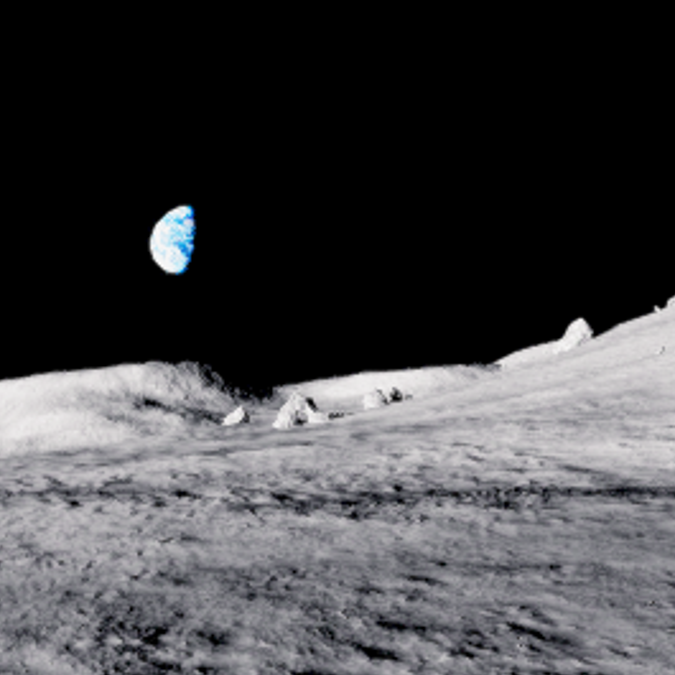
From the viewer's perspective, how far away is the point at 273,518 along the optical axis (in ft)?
73.2

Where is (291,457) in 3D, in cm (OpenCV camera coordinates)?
(-278, 671, 4408)

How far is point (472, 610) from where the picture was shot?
446 inches

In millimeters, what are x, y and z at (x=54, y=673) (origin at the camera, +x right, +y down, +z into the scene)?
(-3433, 4117, 9222)

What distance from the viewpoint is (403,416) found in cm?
7177

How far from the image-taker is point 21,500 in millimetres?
34960

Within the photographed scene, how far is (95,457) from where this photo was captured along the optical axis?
73.7m

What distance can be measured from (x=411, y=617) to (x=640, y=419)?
30.5m

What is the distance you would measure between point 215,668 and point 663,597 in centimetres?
605

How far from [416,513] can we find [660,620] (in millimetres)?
11084

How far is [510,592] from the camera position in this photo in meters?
12.2

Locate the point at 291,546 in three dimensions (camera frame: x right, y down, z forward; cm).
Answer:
(-110, 458, 1745)

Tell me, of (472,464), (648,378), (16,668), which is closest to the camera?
(16,668)

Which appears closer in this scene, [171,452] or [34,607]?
[34,607]

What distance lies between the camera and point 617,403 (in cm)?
4656

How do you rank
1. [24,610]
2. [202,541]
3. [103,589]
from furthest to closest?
1. [202,541]
2. [103,589]
3. [24,610]

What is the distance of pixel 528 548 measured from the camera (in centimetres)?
1550

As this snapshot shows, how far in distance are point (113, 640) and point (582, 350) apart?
74.3m

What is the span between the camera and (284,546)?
17508 millimetres

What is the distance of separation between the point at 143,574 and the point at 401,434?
115 feet

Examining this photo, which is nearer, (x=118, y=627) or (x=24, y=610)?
(x=118, y=627)

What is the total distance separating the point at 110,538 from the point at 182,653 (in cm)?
1148

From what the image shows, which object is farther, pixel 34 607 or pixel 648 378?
pixel 648 378
